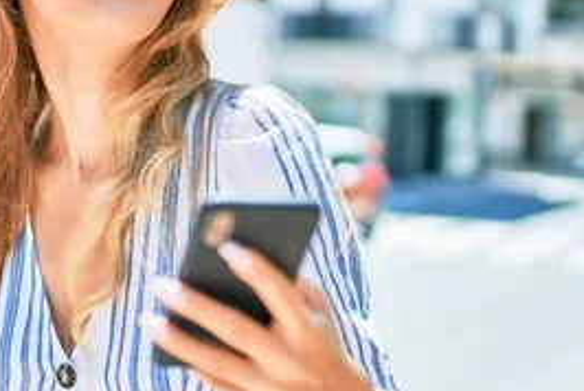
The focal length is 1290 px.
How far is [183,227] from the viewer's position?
155 centimetres

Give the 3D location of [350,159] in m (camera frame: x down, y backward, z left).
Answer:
(-0.47, -16.78, -0.75)

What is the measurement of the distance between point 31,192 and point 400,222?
1953 cm

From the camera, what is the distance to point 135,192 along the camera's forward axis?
1581 mm

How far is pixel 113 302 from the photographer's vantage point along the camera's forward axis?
1558mm

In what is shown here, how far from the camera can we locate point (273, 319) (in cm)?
108

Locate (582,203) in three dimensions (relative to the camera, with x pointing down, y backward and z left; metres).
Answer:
(0.16, -27.97, -6.20)

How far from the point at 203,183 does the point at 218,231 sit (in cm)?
52

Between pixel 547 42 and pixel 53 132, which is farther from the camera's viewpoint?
pixel 547 42

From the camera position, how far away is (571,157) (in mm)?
51900

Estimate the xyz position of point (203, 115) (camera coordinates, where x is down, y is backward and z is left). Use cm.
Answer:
(-10, -161, 11)

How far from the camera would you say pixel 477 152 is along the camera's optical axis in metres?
39.5

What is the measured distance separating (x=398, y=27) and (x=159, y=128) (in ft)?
109

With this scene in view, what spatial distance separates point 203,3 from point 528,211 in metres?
23.3

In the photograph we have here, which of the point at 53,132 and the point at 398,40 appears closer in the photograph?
the point at 53,132

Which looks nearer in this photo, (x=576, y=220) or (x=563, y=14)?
(x=576, y=220)

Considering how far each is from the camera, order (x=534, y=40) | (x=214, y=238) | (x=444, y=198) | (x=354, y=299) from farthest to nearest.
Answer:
1. (x=534, y=40)
2. (x=444, y=198)
3. (x=354, y=299)
4. (x=214, y=238)

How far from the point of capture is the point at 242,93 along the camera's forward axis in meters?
1.62

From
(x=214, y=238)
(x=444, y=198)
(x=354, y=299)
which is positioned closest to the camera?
(x=214, y=238)

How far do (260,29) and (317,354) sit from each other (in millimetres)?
26095

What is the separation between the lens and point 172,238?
5.12ft

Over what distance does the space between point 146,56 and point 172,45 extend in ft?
0.14

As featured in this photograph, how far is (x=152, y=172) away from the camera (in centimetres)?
156
